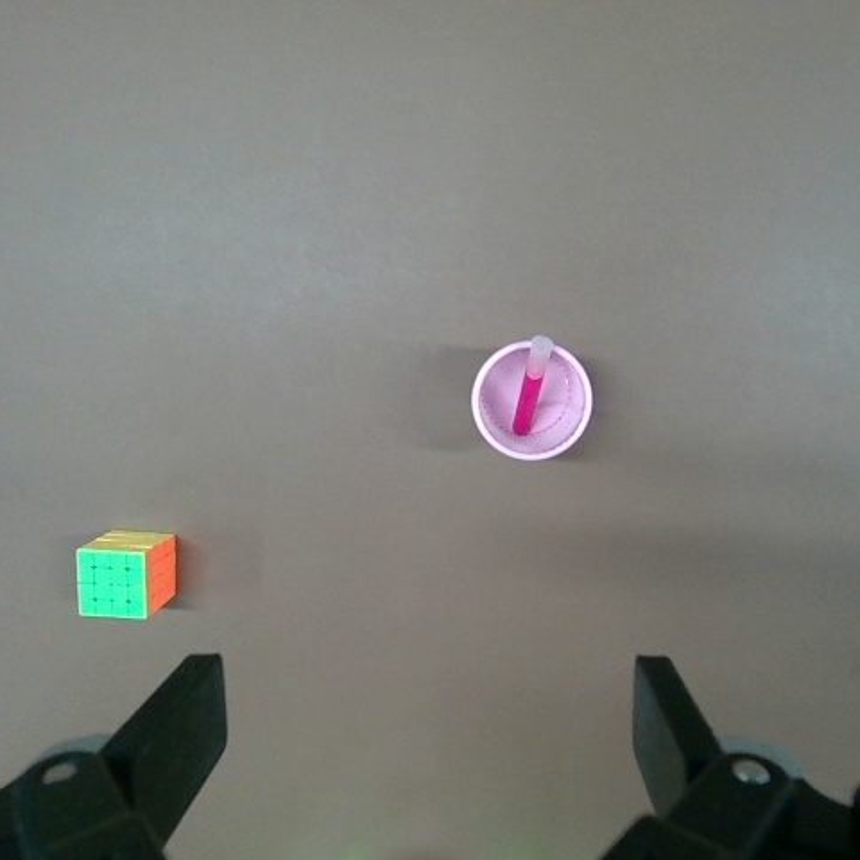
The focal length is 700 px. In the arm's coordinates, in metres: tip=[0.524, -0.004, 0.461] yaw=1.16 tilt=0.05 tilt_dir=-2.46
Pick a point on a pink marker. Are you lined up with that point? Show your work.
Pink marker: at (524, 396)
Going straight down, the gripper lands at: (485, 471)
Gap right in the picture: about 0.034 m
Gap up in the picture: about 0.067 m
Picture right, in the arm's axes = (cos(yaw), sin(yaw)) = (cos(1.16), sin(1.16)) = (0.399, 0.917)
Picture up, in the arm's axes = (-sin(yaw), cos(yaw)) = (-0.917, 0.399)
Move = gap right * picture right + gap up * picture up = 0.034 * (0.399, 0.917) + 0.067 * (-0.917, 0.399) = (-0.048, 0.058) m
New position = tip + move = (0.524, -0.004) + (-0.048, 0.058) = (0.476, 0.054) m
Distance to move = sqrt((-0.048)^2 + 0.058^2) = 0.075 m
Lined up (within 0.02 m)? 0.075 >= 0.02, so no
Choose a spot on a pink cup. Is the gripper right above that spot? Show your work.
Pink cup: at (563, 432)
Going straight down, the gripper lands at: (485, 471)
Gap right in the picture: about 0.066 m
Gap up in the picture: about 0.037 m
Picture right, in the arm's axes = (cos(yaw), sin(yaw)) = (cos(1.16), sin(1.16)) = (0.399, 0.917)
Picture up, in the arm's axes = (-sin(yaw), cos(yaw)) = (-0.917, 0.399)
Move = gap right * picture right + gap up * picture up = 0.066 * (0.399, 0.917) + 0.037 * (-0.917, 0.399) = (-0.008, 0.075) m
New position = tip + move = (0.524, -0.004) + (-0.008, 0.075) = (0.516, 0.071) m
Distance to move = sqrt((-0.008)^2 + 0.075^2) = 0.075 m
Lined up (within 0.02 m)? 0.075 >= 0.02, so no
